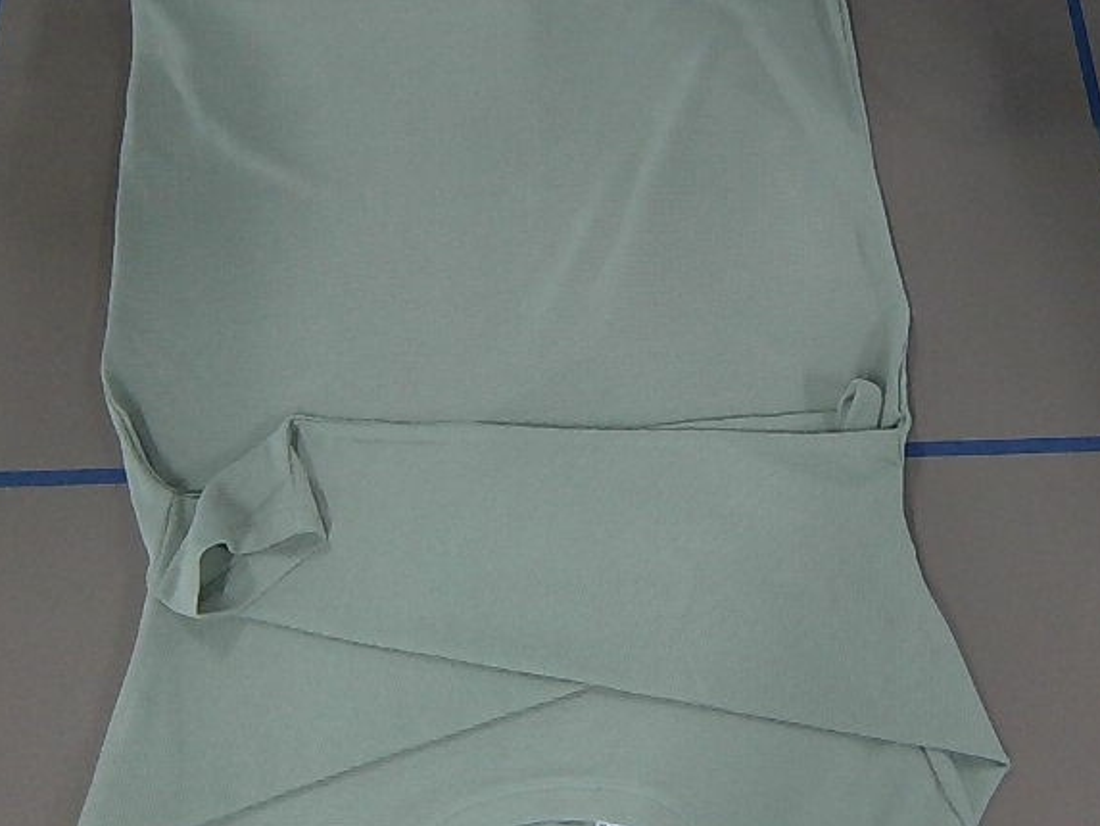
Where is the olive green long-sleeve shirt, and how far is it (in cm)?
(507, 406), 84.2 cm
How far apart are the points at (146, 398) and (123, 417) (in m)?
0.020
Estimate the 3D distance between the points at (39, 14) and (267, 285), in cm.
28.8
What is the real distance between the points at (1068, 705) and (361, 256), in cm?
52.4
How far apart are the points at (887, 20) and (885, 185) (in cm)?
14.3
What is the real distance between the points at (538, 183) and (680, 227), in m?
0.103
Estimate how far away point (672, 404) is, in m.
0.849
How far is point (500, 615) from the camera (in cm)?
78.7
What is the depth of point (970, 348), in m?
0.879
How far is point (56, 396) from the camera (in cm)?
83.9
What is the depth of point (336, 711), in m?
0.760
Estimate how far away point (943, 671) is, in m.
0.777
